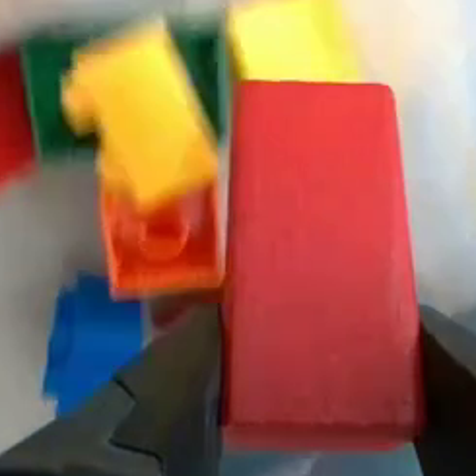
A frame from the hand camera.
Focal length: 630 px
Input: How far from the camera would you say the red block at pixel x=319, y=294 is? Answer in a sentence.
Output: It's about 0.095m away.
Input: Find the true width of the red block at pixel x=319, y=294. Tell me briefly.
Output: About 0.028m across.
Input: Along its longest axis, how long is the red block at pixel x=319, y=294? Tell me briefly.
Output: Roughly 0.062m at its longest.
